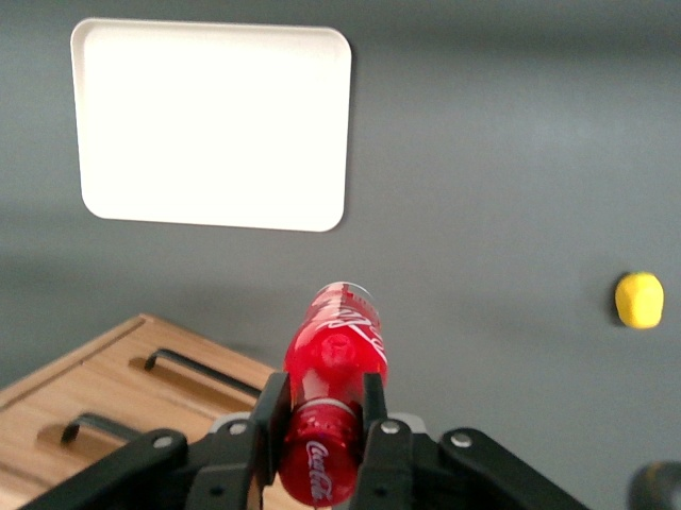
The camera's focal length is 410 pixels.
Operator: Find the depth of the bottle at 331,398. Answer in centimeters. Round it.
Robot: ~15 centimeters.
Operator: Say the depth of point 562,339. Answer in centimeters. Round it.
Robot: ~61 centimeters.
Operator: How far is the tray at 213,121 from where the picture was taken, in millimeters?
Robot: ~565 millimeters.
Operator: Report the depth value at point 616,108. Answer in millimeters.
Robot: ~539 millimeters.
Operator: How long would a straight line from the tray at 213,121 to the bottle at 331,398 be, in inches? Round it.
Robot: ~20 inches.
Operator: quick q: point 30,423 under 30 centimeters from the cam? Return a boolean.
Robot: False
